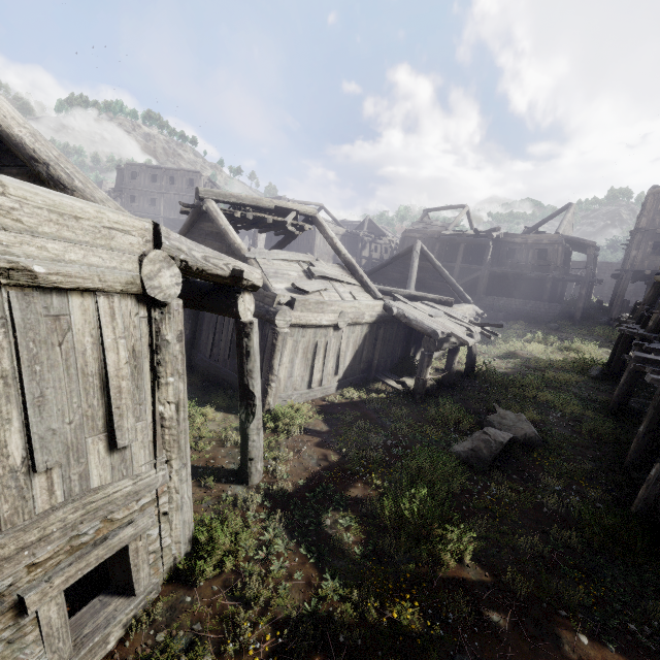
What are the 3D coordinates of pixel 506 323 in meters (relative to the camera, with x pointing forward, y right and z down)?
(24.81, 13.30, -0.50)

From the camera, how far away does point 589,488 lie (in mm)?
7617

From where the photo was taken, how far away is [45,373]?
2.92m

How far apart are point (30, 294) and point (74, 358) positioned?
69 centimetres

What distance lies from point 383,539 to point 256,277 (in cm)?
510

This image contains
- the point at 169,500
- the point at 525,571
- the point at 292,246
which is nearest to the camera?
the point at 169,500

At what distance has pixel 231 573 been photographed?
486 centimetres

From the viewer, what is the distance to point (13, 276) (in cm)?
258

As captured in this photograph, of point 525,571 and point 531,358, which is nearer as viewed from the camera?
point 525,571

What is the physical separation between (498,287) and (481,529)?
2765cm

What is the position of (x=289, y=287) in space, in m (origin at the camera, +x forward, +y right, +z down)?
(9.99, -1.23, -1.30)

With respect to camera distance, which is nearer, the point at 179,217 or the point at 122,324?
the point at 122,324

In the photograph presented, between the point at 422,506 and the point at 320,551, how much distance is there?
6.63ft

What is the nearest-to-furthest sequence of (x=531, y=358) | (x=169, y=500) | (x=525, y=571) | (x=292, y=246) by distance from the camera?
(x=169, y=500)
(x=525, y=571)
(x=531, y=358)
(x=292, y=246)

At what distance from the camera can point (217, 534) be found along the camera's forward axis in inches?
201

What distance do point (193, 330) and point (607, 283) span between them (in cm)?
4946

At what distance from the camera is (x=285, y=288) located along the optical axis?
9.84 metres

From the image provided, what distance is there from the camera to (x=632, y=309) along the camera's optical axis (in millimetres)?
15570

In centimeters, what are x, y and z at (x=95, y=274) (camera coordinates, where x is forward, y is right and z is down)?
(314, -223, -52)

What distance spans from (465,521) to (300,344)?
6.03 m

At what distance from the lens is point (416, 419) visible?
10.3 metres

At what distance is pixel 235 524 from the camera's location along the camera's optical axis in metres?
5.38

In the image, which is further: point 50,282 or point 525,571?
point 525,571
